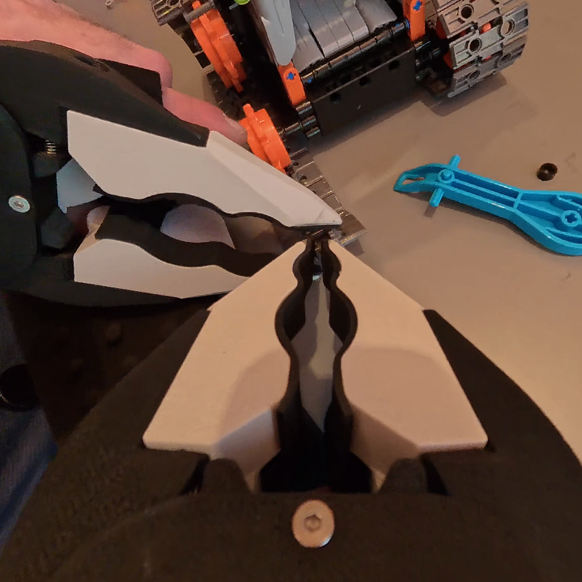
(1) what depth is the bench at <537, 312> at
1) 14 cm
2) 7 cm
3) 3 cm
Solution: 1) 14 cm
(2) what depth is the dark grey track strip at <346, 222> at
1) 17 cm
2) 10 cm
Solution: 1) 17 cm
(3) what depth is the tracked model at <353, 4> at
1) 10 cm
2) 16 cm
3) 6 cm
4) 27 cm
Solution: 2) 16 cm
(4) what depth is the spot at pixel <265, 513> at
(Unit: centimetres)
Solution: 5 cm
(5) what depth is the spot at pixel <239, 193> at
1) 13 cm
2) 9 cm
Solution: 1) 13 cm
